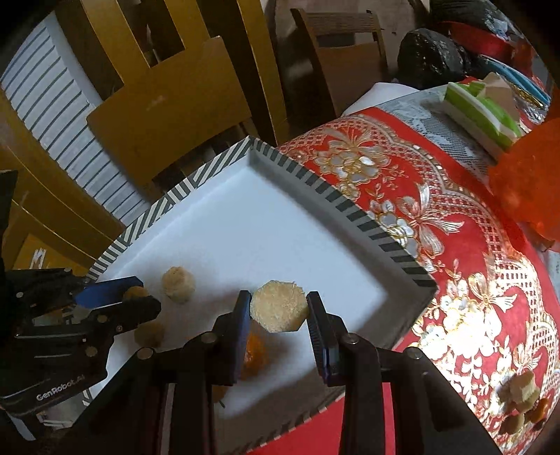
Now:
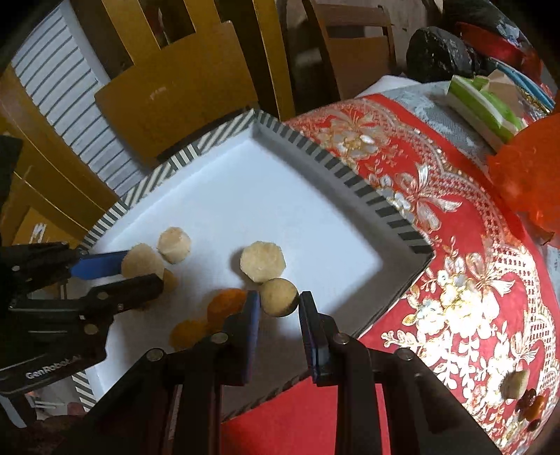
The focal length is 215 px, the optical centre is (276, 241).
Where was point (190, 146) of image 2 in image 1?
[186, 180]
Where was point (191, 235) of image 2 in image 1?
[195, 272]
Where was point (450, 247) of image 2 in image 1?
[453, 271]
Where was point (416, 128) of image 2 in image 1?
[415, 144]
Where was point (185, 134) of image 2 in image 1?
[179, 155]
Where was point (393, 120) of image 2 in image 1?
[392, 137]
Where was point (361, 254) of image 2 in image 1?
[367, 288]
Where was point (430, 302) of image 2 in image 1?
[433, 328]
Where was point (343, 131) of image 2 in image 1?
[341, 153]
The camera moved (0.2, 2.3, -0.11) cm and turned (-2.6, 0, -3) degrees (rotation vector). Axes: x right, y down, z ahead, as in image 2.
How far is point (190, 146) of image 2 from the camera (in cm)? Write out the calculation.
Same point in image 1: (186, 180)
Lens distortion: too large to triangulate
Estimated depth: about 19.4 cm
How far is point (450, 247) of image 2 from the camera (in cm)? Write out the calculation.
Same point in image 1: (453, 271)
Lens distortion: too large to triangulate
Estimated depth: about 14.4 cm
